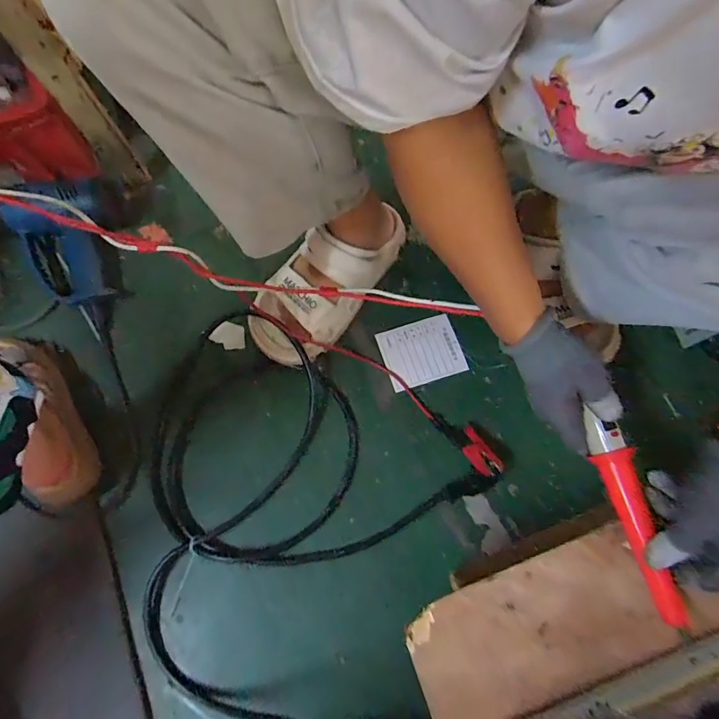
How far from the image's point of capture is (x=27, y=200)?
435mm

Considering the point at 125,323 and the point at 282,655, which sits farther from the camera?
the point at 125,323

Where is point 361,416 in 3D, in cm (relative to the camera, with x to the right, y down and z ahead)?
(0.3, 7.7, 59.6)

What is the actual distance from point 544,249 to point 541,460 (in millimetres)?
275

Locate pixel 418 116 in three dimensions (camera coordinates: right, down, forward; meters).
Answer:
(0.037, -0.152, 0.273)

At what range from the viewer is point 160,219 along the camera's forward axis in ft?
2.178

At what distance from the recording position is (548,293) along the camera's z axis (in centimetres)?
57.9

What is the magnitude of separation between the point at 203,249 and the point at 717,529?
26.52 inches

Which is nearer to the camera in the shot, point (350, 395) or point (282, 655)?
point (282, 655)

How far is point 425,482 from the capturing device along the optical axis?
0.561m

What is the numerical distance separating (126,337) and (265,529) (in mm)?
327

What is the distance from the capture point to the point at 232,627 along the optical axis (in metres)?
0.495

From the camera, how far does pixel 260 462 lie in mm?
575

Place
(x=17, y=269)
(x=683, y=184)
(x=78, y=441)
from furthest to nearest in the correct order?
(x=17, y=269), (x=78, y=441), (x=683, y=184)

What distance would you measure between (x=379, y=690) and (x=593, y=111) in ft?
1.748

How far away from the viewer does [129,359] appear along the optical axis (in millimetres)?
605

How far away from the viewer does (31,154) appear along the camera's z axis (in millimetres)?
620

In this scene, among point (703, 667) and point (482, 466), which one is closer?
point (703, 667)

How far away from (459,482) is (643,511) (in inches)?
8.44

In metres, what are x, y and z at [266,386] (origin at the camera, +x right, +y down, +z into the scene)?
(-0.131, 0.038, 0.615)

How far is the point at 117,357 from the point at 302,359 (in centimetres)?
26.0

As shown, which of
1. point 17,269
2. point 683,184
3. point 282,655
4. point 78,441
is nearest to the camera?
point 683,184

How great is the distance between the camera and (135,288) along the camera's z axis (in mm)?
623
